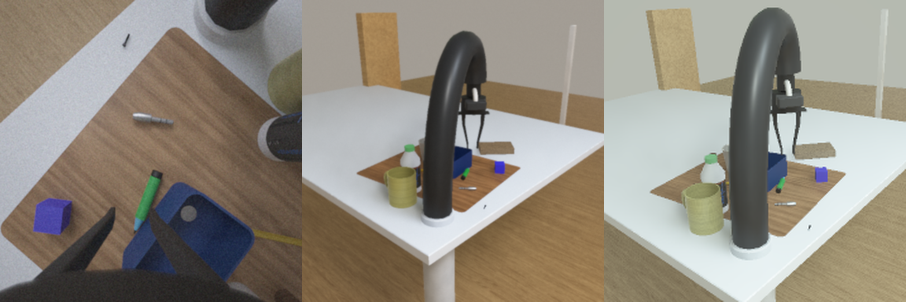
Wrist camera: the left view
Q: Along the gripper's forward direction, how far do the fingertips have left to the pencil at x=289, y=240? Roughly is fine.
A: Something like 9 cm.
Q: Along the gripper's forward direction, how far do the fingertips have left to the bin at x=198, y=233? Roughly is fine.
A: Something like 10 cm.
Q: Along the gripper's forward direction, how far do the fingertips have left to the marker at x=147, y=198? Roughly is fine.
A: Something like 9 cm.
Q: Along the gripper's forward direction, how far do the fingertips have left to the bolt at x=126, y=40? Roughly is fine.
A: Something like 10 cm.
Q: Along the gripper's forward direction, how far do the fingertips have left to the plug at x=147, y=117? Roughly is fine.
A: Something like 9 cm.
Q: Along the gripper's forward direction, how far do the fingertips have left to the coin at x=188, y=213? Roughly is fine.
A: Something like 10 cm.
